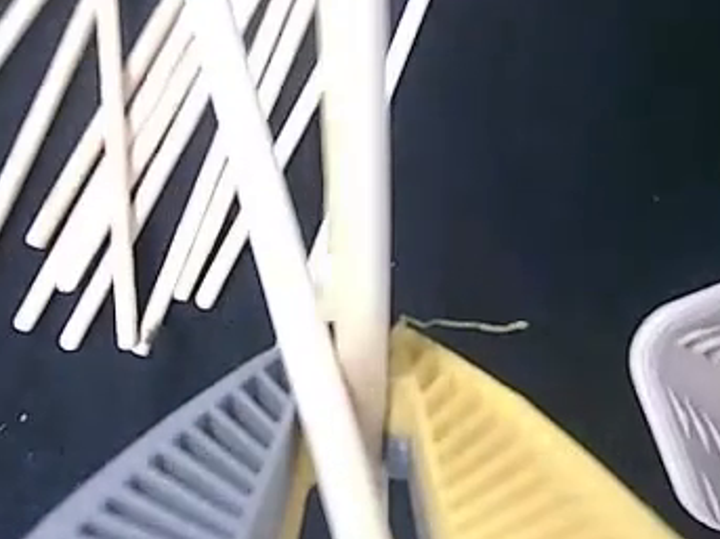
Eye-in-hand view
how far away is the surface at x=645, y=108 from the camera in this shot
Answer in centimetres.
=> roughly 29.0 centimetres
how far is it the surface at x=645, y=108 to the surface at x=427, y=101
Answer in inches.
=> roughly 2.7 inches
